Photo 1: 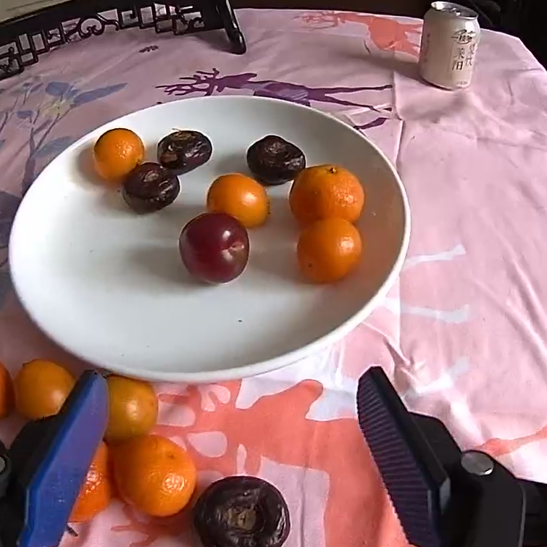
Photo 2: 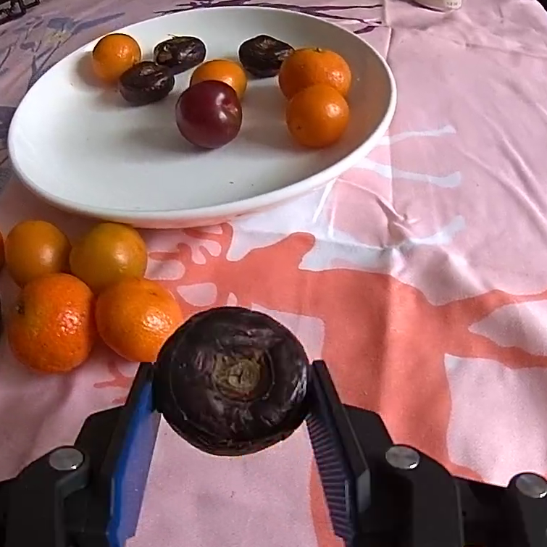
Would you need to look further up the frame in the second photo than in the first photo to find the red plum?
yes
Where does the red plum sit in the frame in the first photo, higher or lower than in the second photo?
lower
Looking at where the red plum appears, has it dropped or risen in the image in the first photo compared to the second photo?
dropped
